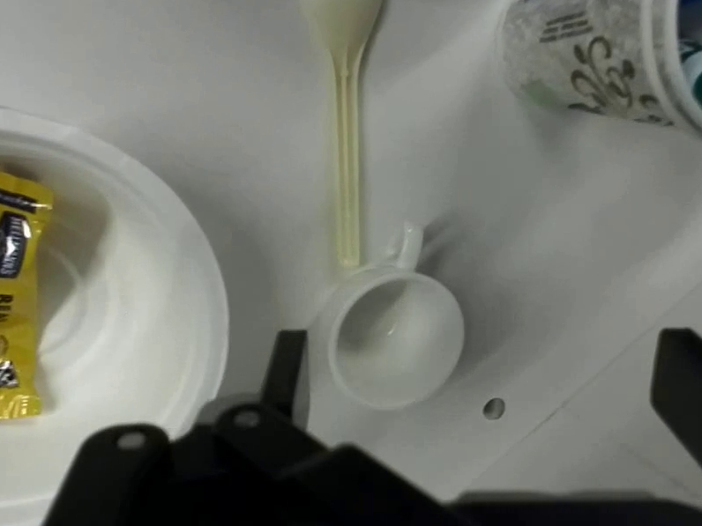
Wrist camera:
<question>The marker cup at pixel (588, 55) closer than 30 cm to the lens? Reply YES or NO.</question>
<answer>YES</answer>
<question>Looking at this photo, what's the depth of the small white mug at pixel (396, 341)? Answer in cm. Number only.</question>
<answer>30.5</answer>
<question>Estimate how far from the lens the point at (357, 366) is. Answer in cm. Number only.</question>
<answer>29.2</answer>
